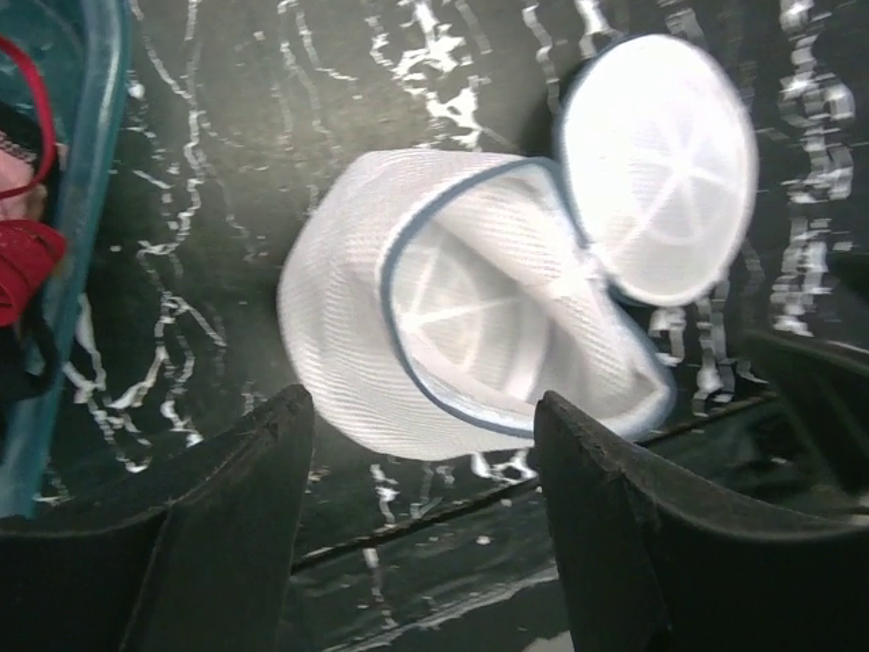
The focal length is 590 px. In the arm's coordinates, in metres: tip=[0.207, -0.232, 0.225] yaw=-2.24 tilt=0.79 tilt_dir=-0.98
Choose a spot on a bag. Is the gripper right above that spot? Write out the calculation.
Bag: at (475, 309)
Spot straight below the gripper: (348, 338)
Error right in the image ~ 0.092 m
Error up in the image ~ 0.001 m
Image right, in the arm's axes = (cos(yaw), sin(yaw)) = (cos(-2.24), sin(-2.24)) = (-0.620, -0.784)
Image up, in the arm's axes = (-sin(yaw), cos(yaw)) = (0.784, -0.620)
Move = error right * image right + error up * image up = 0.092 * (-0.620, -0.784) + 0.001 * (0.784, -0.620) = (-0.056, -0.073) m
Goal = tip + move = (0.207, -0.232) + (-0.056, -0.073) = (0.151, -0.305) m
Distance to move = sqrt((-0.056)**2 + (-0.073)**2) = 0.092 m
Lined up (within 0.02 m)? 0.092 >= 0.02, so no
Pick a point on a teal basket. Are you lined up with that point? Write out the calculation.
Teal basket: at (71, 33)
Spot straight below the gripper: (348, 338)
Error right in the image ~ -0.119 m
Error up in the image ~ 0.142 m
Image right, in the arm's axes = (cos(yaw), sin(yaw)) = (cos(-2.24), sin(-2.24)) = (-0.620, -0.784)
Image up, in the arm's axes = (-sin(yaw), cos(yaw)) = (0.784, -0.620)
Move = error right * image right + error up * image up = -0.119 * (-0.620, -0.784) + 0.142 * (0.784, -0.620) = (0.185, 0.005) m
Goal = tip + move = (0.207, -0.232) + (0.185, 0.005) = (0.392, -0.227) m
Distance to move = sqrt(0.185**2 + 0.005**2) = 0.185 m
Lined up (within 0.02 m)? 0.185 >= 0.02, so no
